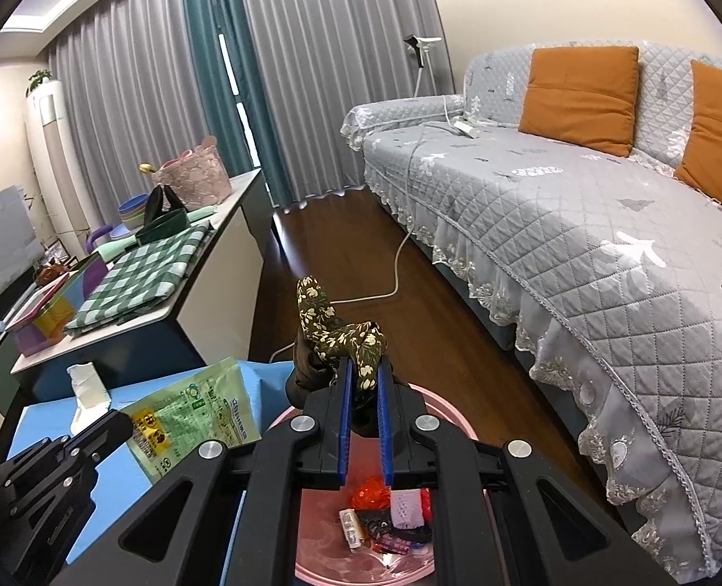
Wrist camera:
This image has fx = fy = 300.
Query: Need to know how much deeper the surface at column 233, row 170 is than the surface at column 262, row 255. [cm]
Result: About 86.6 cm
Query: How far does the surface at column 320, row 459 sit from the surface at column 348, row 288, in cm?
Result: About 95.2 cm
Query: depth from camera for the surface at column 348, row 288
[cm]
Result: About 101.7 cm
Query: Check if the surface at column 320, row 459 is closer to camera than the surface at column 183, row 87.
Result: Yes
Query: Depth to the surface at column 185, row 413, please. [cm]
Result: About 16.2 cm
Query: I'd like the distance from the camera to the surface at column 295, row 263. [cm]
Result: About 126.6 cm
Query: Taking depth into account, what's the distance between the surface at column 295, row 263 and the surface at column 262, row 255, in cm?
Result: About 31.3 cm
